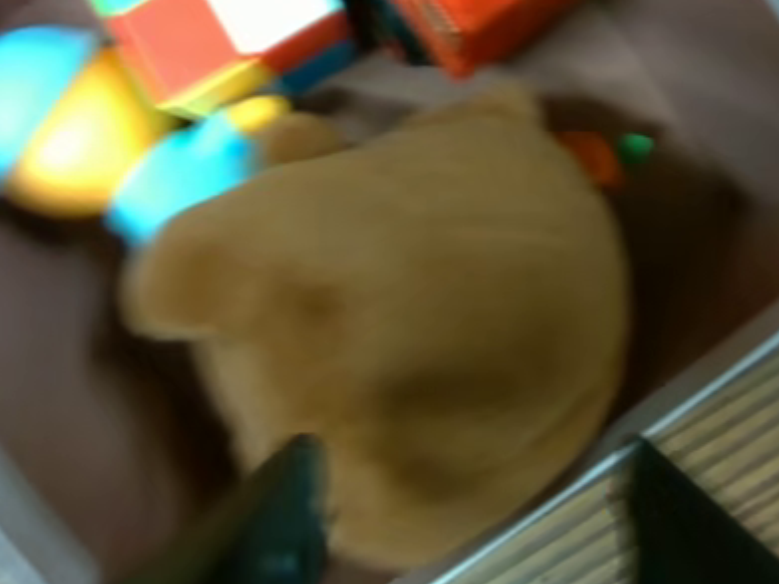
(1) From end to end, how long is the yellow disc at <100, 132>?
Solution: It comes to about 4.3 cm.
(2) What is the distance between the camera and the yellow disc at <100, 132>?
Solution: Somewhere near 16.2 cm.
